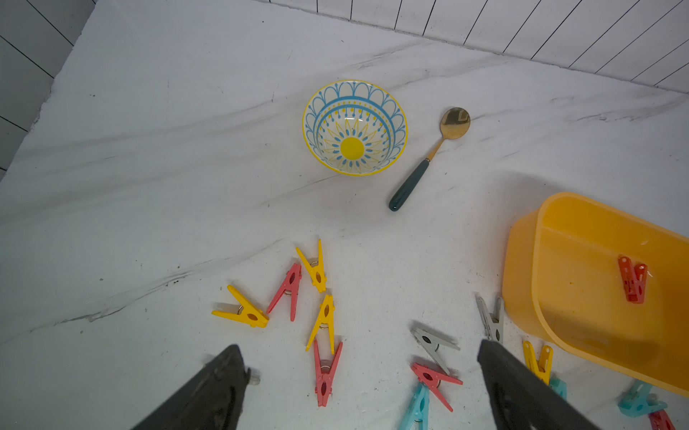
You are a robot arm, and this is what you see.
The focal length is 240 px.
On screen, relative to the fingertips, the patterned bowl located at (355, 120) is higher.
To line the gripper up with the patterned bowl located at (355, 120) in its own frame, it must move 4.9 cm up.
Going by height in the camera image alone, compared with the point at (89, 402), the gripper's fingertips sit higher.
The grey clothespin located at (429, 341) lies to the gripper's right.
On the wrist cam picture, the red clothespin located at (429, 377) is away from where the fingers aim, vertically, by 17.4 cm down.
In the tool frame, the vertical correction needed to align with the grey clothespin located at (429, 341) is 15.1 cm down.
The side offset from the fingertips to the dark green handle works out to 6.7 cm right.
